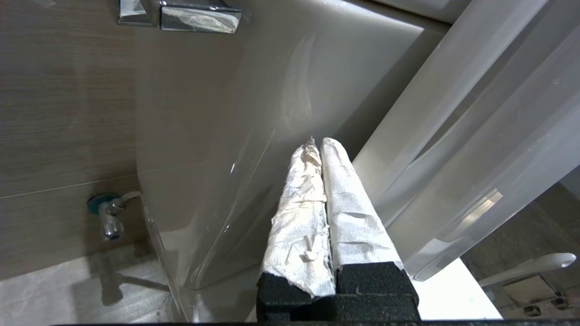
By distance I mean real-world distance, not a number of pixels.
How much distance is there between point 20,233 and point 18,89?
0.953 ft

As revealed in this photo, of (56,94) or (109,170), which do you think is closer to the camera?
(56,94)

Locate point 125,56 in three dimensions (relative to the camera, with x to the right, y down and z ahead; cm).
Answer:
(-21.0, -14.2, 37.4)

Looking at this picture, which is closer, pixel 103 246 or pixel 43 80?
pixel 43 80

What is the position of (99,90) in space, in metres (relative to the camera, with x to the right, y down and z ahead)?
(-0.255, -0.102, 0.390)

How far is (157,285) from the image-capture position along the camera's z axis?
689 millimetres

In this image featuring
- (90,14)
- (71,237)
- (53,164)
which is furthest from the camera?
(71,237)

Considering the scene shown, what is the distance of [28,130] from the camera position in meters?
0.379

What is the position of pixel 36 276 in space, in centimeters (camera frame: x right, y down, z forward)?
(-52.5, 22.9, 60.6)

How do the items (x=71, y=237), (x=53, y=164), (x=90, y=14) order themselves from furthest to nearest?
(x=71, y=237) → (x=53, y=164) → (x=90, y=14)

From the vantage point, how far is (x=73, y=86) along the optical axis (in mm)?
371

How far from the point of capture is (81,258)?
662mm

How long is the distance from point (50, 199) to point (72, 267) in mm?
252

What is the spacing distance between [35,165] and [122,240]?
329 millimetres

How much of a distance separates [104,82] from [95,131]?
0.290 ft

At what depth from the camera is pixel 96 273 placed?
65.6 cm

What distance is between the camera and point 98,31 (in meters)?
0.339

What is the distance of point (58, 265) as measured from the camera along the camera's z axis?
2.081 feet

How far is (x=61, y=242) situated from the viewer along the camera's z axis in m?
0.573

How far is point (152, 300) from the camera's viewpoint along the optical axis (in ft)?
2.182

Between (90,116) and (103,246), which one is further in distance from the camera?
(103,246)

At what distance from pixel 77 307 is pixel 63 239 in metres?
0.153

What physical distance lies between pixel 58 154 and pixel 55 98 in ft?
0.324
